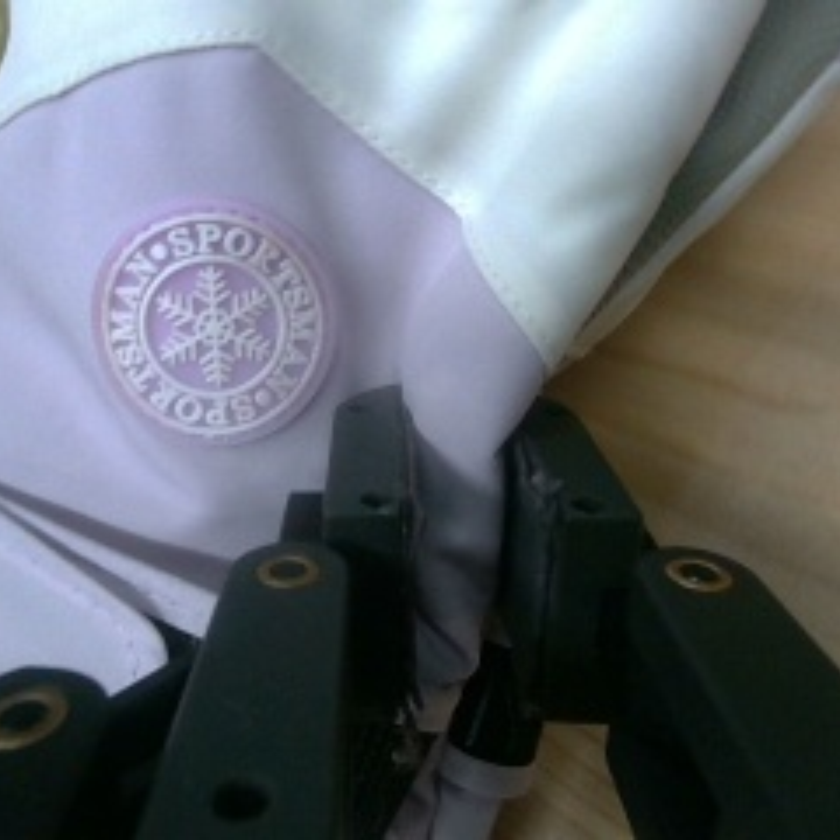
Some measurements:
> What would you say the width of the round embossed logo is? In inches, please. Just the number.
1.1
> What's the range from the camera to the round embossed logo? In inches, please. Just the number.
3.7
